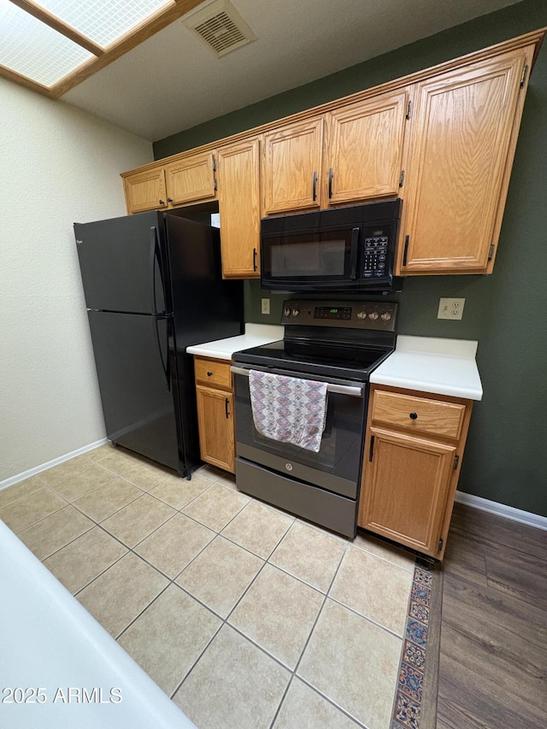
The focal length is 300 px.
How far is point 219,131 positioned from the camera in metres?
2.22

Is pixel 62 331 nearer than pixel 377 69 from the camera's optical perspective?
No

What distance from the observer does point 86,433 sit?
2391mm

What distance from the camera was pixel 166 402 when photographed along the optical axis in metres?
1.92

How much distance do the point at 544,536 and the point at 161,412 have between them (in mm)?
2311

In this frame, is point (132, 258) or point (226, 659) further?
point (132, 258)

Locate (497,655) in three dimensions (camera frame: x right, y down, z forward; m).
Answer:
(0.83, 1.08, 1.10)

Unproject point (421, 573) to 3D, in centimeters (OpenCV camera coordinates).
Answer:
(70, 98, 139)

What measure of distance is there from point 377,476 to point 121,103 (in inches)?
112

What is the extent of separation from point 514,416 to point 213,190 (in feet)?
7.30

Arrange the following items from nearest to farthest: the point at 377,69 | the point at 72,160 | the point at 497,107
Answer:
1. the point at 497,107
2. the point at 377,69
3. the point at 72,160

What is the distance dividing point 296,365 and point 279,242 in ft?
2.43

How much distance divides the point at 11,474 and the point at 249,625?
6.20 ft

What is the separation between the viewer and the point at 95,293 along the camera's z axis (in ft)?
6.82

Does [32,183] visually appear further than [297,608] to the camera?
Yes

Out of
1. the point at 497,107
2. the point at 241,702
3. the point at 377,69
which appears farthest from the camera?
the point at 377,69

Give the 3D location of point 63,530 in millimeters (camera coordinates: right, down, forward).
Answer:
(-1157, 914, 1635)

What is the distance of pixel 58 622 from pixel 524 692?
147 cm

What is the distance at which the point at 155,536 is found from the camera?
160 centimetres

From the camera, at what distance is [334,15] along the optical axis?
1.39 metres

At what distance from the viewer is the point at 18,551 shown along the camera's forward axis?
594 mm

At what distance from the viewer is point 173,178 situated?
204cm

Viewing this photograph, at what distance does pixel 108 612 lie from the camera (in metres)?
1.23
